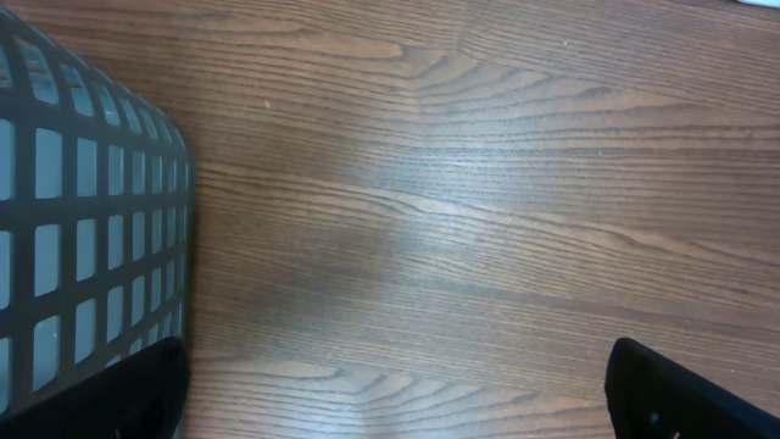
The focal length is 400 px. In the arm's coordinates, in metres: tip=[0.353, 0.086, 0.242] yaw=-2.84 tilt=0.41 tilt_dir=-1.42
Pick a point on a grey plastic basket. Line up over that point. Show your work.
Grey plastic basket: pixel (99, 162)
Going straight down, the gripper lands at: (371, 244)
Offset right in the picture ≈ -0.126 m
Offset up in the picture ≈ 0.055 m
Picture right, in the arm's axes = (cos(yaw), sin(yaw)) = (cos(-2.84), sin(-2.84)) = (-0.955, -0.297)
Picture up, in the arm's axes = (-sin(yaw), cos(yaw)) = (0.297, -0.955)
Move = offset right × picture right + offset up × picture up = -0.126 × (-0.955, -0.297) + 0.055 × (0.297, -0.955) = (0.137, -0.015) m
Goal = tip + move = (0.353, 0.086) + (0.137, -0.015) = (0.490, 0.071) m
Distance to move = √(0.137² + (-0.015)²) = 0.138 m
Lined up before moving (within 0.02 m)? 0.138 ≥ 0.02, so no
